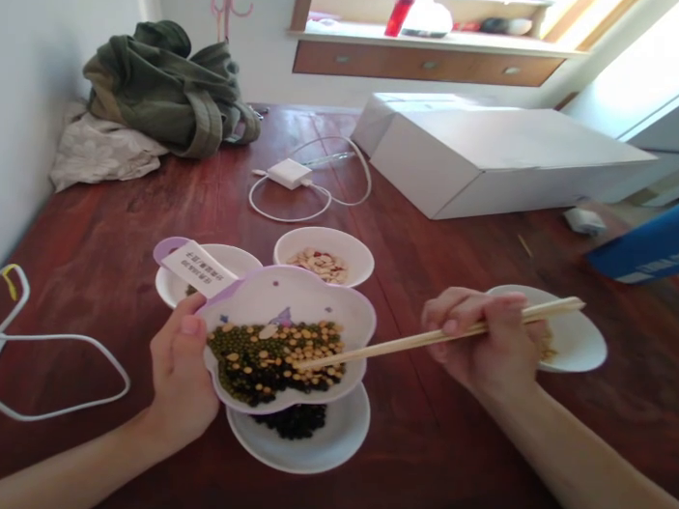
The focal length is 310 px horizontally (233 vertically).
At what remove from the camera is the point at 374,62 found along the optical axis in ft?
5.447

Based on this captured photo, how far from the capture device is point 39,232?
0.327m

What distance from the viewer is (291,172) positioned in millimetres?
520

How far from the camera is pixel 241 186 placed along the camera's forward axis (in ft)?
1.673

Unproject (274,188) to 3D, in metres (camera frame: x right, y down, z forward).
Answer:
(-0.111, -0.154, 0.524)

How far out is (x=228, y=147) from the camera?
589 millimetres

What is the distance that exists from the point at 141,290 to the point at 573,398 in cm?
50.3

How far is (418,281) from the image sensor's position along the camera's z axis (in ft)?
1.555

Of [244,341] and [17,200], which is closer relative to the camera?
[244,341]

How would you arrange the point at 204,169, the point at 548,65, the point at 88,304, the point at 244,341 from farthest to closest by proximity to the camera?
the point at 548,65 → the point at 204,169 → the point at 88,304 → the point at 244,341

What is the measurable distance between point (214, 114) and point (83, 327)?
0.492 metres

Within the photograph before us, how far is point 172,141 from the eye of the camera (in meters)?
0.494

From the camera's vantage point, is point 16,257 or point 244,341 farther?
point 16,257

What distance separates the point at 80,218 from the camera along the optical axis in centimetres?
36.2

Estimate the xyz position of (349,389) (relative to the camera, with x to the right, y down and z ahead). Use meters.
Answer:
(0.005, 0.140, 0.258)

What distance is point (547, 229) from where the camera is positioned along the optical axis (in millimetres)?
653

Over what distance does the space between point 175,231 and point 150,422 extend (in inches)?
12.02

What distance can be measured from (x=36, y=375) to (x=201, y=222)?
1.007 feet

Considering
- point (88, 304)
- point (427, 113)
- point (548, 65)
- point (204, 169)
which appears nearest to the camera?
point (88, 304)

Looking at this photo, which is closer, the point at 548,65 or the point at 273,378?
the point at 273,378

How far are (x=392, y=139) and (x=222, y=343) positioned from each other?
21.62 inches

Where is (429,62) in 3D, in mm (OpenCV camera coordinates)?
(450, -1333, 1754)

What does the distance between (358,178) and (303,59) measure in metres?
1.423
